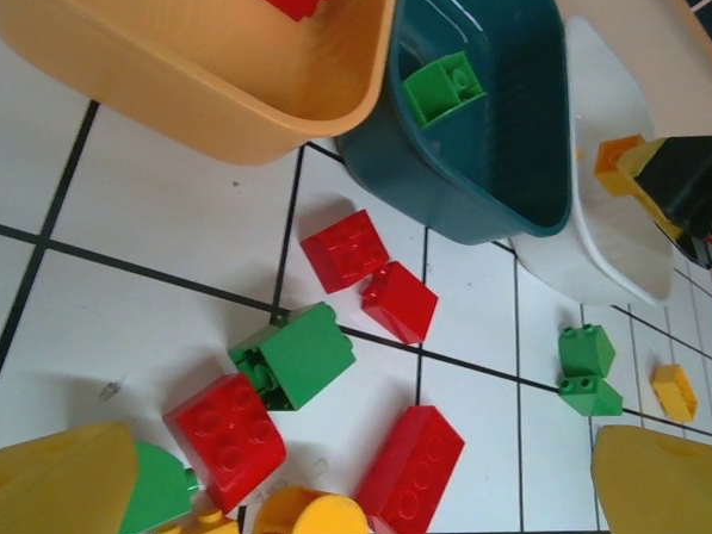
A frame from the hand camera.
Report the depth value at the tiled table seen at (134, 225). The distance between the lens and the tiled table seen at (134, 225) is 0.198 m.
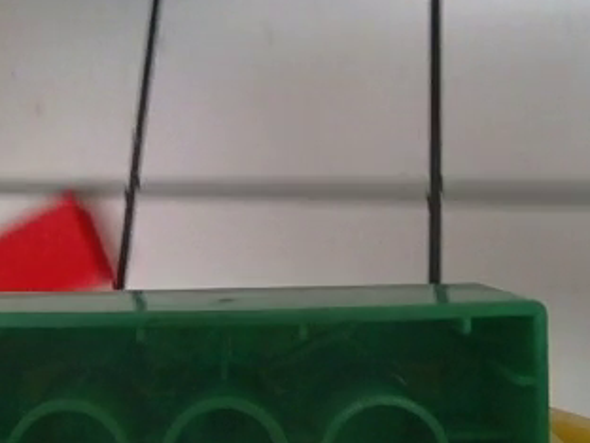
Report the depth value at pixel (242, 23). The distance between the lens and pixel (242, 23) is 0.261 m.
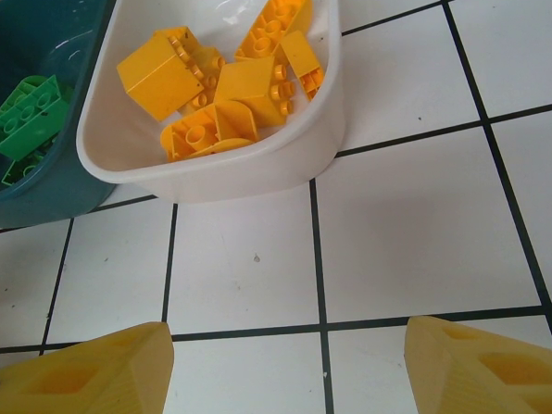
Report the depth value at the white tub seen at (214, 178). The distance between the lens and the white tub seen at (214, 178) is 0.198 m.
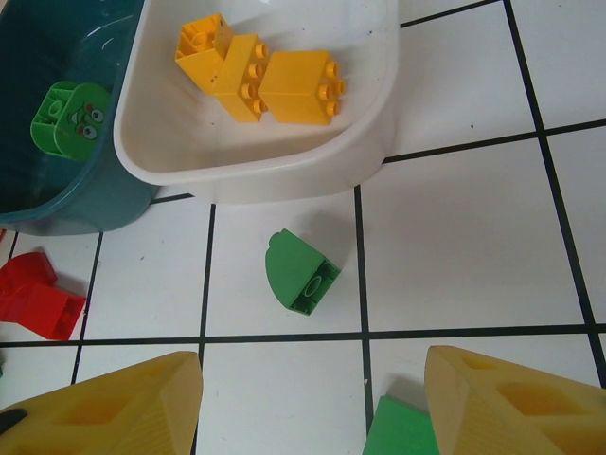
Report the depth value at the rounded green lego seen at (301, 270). The distance between the lens and the rounded green lego seen at (301, 270) is 0.184 m.
